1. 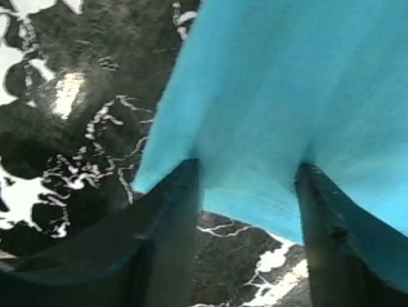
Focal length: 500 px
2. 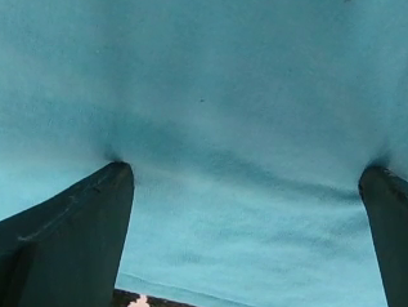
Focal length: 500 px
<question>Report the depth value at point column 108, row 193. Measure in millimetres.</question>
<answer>It's about 126 mm away.</answer>
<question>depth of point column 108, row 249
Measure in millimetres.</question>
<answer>Point column 108, row 249 sits about 129 mm away.</answer>
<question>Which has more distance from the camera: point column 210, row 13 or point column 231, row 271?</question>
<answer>Looks like point column 231, row 271.</answer>
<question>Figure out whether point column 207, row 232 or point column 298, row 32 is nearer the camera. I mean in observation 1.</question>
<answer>It's point column 298, row 32.</answer>
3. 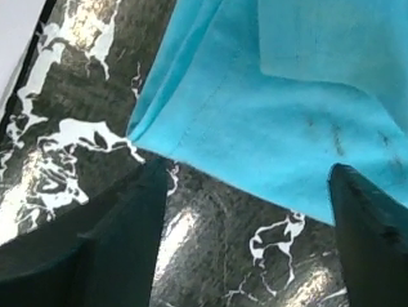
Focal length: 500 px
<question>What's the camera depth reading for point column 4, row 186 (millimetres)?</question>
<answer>It's about 216 mm away.</answer>
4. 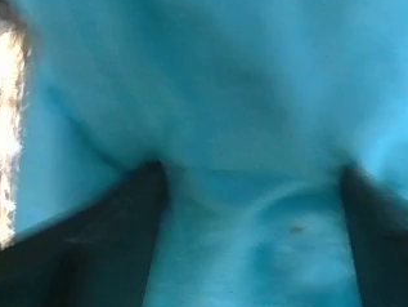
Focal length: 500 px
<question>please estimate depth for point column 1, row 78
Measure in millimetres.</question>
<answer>It's about 138 mm away.</answer>
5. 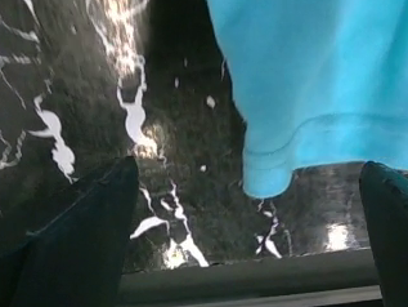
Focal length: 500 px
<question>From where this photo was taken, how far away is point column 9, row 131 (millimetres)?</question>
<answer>About 207 mm.</answer>
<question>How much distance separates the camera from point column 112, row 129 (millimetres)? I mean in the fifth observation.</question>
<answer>Its depth is about 204 mm.</answer>
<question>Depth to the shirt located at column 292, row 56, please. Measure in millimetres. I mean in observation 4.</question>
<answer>Approximately 122 mm.</answer>
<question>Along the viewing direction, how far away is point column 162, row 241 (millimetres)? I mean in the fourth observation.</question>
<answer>145 mm from the camera.</answer>
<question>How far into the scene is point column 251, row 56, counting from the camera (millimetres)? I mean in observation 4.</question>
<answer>Around 122 mm.</answer>
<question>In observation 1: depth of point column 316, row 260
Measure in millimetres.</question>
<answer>Looks like 118 mm.</answer>
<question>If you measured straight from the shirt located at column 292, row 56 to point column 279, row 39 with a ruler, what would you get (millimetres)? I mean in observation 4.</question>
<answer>Roughly 5 mm.</answer>
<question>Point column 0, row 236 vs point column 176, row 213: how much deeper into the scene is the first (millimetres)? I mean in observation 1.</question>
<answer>Around 96 mm, I think.</answer>
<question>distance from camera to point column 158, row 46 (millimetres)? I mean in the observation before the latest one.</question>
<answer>Approximately 123 mm.</answer>
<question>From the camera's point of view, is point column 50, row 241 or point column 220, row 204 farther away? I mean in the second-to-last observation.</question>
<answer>It would be point column 220, row 204.</answer>
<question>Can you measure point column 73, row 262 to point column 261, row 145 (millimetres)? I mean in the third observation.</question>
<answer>I'd say 114 mm.</answer>
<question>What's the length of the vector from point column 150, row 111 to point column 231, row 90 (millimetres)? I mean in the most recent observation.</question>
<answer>About 32 mm.</answer>
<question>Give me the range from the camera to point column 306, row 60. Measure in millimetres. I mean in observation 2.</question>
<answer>121 mm, roughly.</answer>
